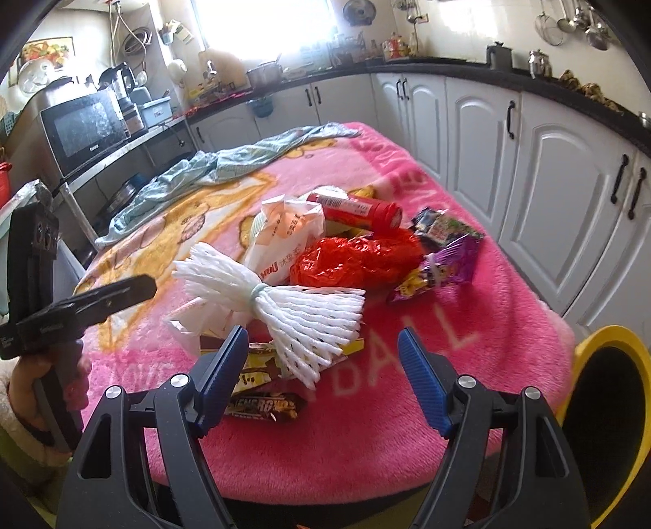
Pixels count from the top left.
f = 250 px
| the white wrapper at (284, 232) range from camera (mm) | 210 |
| distance from camera to the red plastic bag at (358, 256) (mm) | 183 |
| how much farther the crumpled blue-green cloth at (212, 171) is than the pink blanket at (407, 439) (mm) | 419 |
| depth of the purple wrapper at (440, 268) (mm) | 185 |
| closer: the red tube at (358, 209) or the chocolate bar wrapper at (265, 405) | chocolate bar wrapper |
